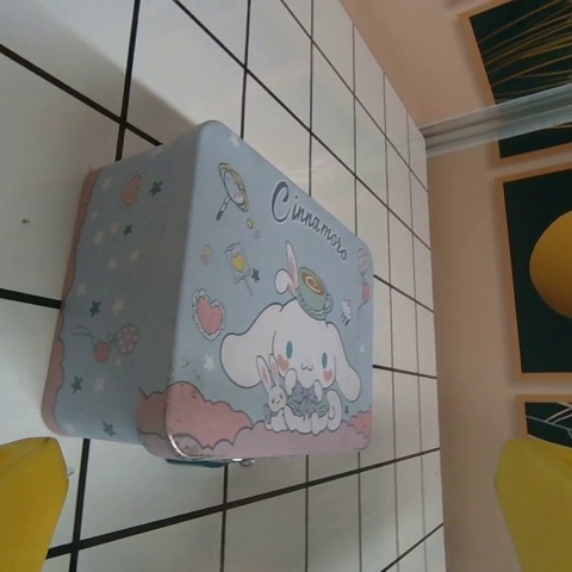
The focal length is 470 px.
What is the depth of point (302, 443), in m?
0.217
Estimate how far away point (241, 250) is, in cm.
19.1
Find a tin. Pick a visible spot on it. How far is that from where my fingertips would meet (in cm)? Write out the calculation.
Where the fingertips would meet: pixel (281, 460), depth ≈ 9.4 cm
Tin: pixel (217, 298), depth ≈ 17.6 cm
Forward = object depth - fingertip depth = 17.6 - 9.4 = 8.2 cm
Right of the fingertips ≈ -2.3 cm
Down from the fingertips ≈ -3.0 cm
Total distance = √(forward² + right² + down²) = √(8.2² + (-2.3)² + (-3.0)²) = 9.0 cm
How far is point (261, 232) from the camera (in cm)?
20.4
